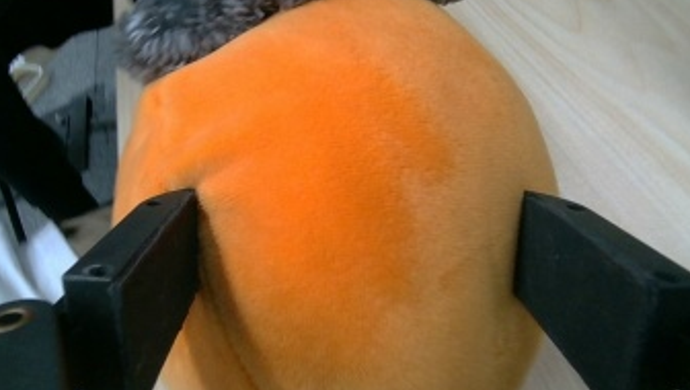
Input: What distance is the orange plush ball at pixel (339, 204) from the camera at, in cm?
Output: Around 8.7 centimetres.
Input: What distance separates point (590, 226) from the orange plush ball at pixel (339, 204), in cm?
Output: Around 4.4 centimetres.
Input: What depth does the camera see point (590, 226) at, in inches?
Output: Around 3.2 inches.
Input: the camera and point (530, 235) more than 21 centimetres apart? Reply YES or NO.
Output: NO.
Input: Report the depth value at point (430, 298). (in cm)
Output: Around 8.9 centimetres.
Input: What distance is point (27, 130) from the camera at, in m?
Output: Around 0.400 metres.
